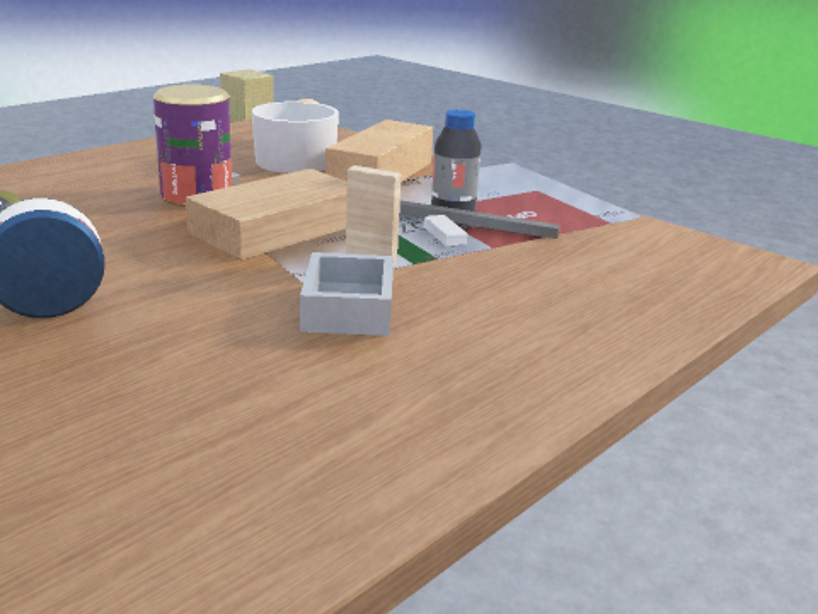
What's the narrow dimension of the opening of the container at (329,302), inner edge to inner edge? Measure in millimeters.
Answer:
52
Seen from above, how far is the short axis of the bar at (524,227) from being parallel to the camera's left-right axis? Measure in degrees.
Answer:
72
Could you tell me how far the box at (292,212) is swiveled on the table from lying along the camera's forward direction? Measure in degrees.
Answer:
43
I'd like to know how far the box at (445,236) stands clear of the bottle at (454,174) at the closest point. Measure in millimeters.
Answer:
35
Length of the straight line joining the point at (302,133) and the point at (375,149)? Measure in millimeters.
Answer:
96
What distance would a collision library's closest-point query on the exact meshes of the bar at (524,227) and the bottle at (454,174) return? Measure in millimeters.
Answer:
9
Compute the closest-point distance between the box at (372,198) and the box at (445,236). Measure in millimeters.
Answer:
65
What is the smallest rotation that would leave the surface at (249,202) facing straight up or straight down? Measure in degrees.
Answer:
0
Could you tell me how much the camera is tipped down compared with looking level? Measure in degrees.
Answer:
25
